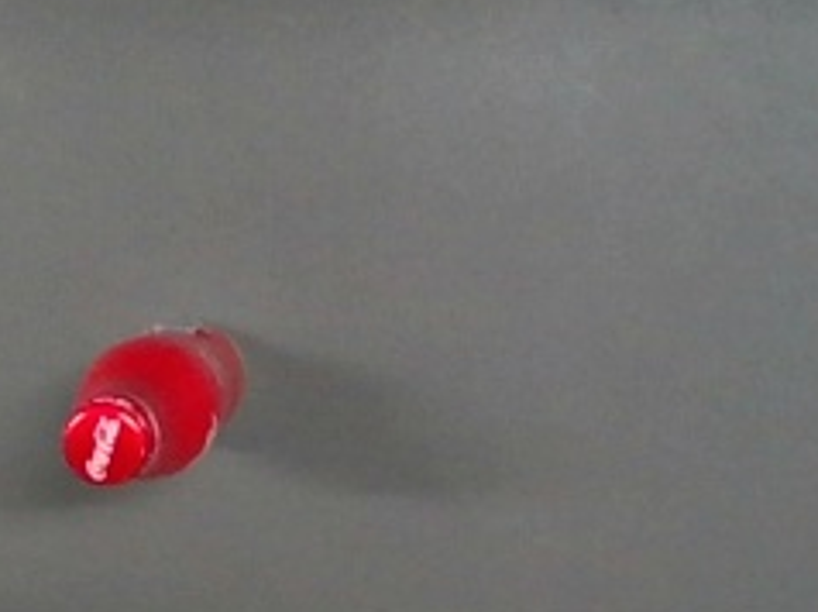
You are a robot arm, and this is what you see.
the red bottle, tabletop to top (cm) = 17.0
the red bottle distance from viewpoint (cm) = 46.6
